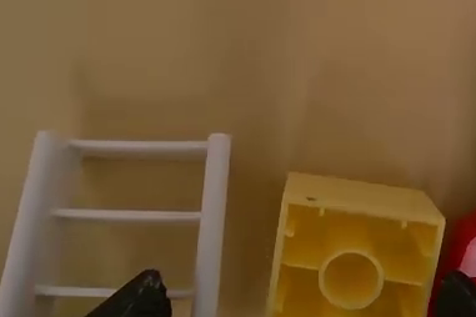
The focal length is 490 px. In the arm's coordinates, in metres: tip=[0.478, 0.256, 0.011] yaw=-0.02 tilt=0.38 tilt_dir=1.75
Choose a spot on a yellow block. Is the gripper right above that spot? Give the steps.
Yellow block: pixel (357, 242)
Where the gripper would land: (303, 284)
Offset right in the picture ≈ 0.011 m
Offset up in the picture ≈ 0.010 m
Picture right, in the arm's axes = (cos(yaw), sin(yaw)) = (cos(-0.02), sin(-0.02)) = (1.000, -0.020)
Picture up, in the arm's axes = (-sin(yaw), cos(yaw)) = (0.020, 1.000)
Move = offset right * picture right + offset up * picture up = 0.011 * (1.000, -0.020) + 0.010 * (0.020, 1.000) = (0.011, 0.010) m
Target = tip + move = (0.478, 0.256) + (0.011, 0.010) = (0.489, 0.266) m
Distance to move = sqrt(0.011^2 + 0.010^2) = 0.015 m
Lined up (within 0.02 m)? 0.015 < 0.02, so yes
